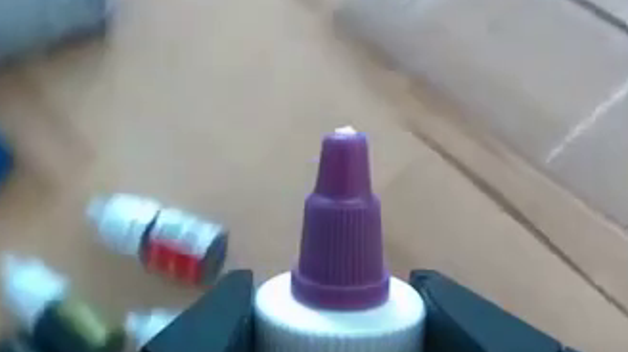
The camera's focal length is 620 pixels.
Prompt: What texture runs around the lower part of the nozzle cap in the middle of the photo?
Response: Fine vertical ridges

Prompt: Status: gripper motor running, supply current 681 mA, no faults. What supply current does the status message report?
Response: 681 mA

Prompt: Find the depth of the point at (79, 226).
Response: Depth: 22.0 cm.

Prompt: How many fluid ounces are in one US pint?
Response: There are 16 US fluid ounces in one US pint.

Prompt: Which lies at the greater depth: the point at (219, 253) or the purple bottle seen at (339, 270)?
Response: The point at (219, 253) is further.

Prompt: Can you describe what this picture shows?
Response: A black gripper holds a white-collared bottle with a purple nozzle cap above a brown surface, with other small bottles lying blurred to the left.

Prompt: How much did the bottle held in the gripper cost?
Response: Can't tell from the photo

